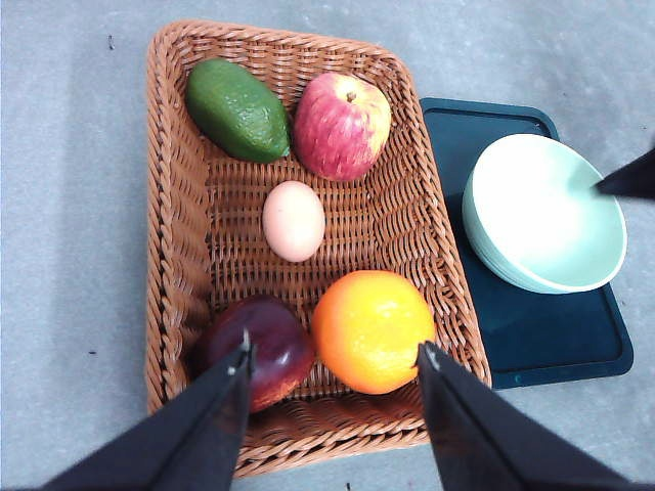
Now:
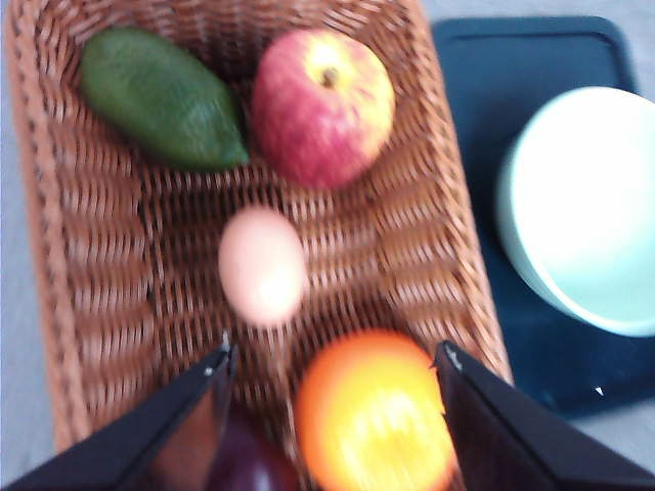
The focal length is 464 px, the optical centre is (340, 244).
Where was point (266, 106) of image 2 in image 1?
[308, 110]
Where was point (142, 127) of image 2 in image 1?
[226, 116]
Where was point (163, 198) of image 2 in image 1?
[223, 179]
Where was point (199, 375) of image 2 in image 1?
on the gripper
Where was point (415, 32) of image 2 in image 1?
[406, 86]
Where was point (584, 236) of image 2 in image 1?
[530, 246]
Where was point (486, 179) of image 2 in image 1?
[455, 200]
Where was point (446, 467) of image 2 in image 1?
hidden
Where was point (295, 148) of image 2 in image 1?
[325, 137]
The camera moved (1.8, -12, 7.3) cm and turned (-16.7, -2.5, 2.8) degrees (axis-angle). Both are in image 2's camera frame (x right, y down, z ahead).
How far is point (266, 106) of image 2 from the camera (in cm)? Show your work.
Same point in image 1: (308, 110)
Lens distortion: small
Without the rotation = (308, 110) rotated by (16.7, 2.5, -2.8) degrees = (314, -53)
Disparity in y = -53 - 106 = -159 px
Pixels from centre = -53 - 244 = -297 px
Depth = (focal length * move down - pixels from centre * move ahead) / disparity = (464 * (-12) - (-297) * 7.3) / (-159) = (-5568 - (-2168.1)) / (-159) = -3399.9 / (-159) = 21.4 cm
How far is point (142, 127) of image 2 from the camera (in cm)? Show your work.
Same point in image 1: (226, 116)
Lens distortion: small
Without the rotation = (226, 116) rotated by (16.7, 2.5, -2.8) degrees = (223, -38)
Disparity in y = -38 - 127 = -165 px
Pixels from centre = -38 - 244 = -282 px
Depth = (focal length * move down - pixels from centre * move ahead) / disparity = (464 * (-12) - (-282) * 7.3) / (-165) = (-5568 - (-2058.6)) / (-165) = -3509.4 / (-165) = 21.3 cm
